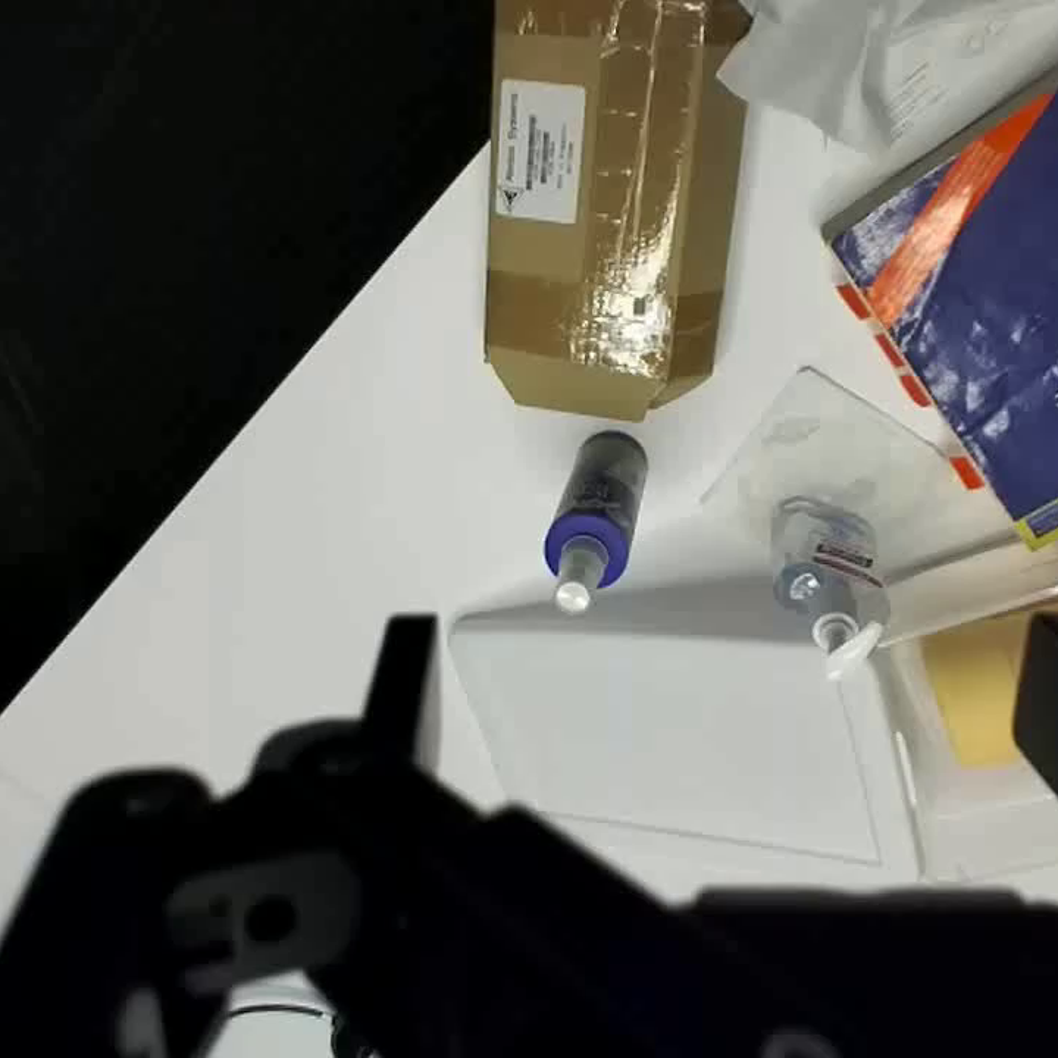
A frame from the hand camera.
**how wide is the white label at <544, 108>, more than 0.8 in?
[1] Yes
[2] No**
[1] Yes

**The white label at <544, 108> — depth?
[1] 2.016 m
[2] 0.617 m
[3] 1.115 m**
[2] 0.617 m

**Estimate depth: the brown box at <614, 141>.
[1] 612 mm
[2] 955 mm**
[1] 612 mm

